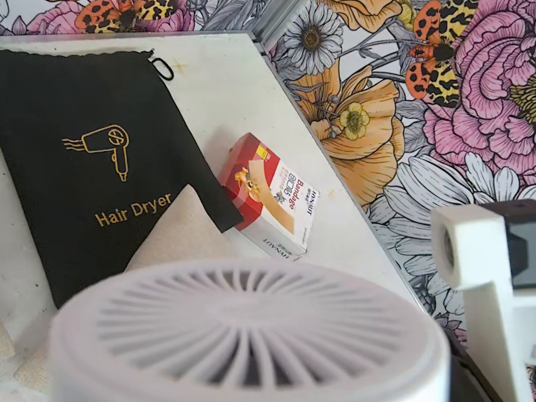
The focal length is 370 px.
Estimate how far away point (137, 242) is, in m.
0.386
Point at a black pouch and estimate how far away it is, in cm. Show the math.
Location: (103, 154)
Edge pixels: (13, 181), (176, 106)
Span in the image = sqrt((176 - 13)^2 + (181 - 106)^2) = 179 px
Physical span ≈ 19.8 cm
Distance from the camera = focal length * physical span / span in the image = 370 * 19.8 / 179 = 40.9 cm
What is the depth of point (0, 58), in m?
0.371
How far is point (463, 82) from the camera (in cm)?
58.1
